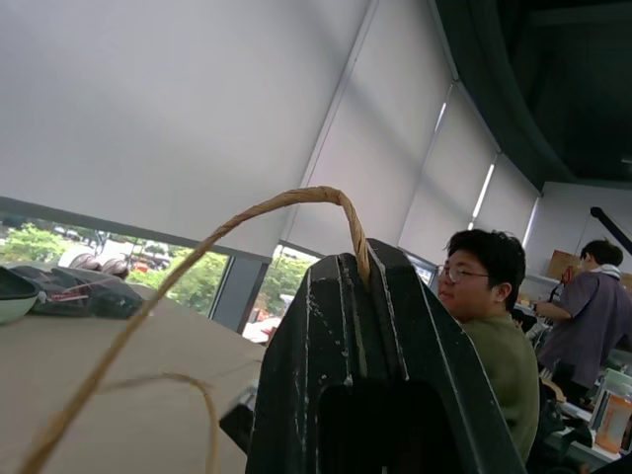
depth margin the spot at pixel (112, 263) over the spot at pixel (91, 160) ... 23 cm
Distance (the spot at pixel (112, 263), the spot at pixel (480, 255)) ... 96 cm
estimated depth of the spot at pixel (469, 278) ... 91 cm
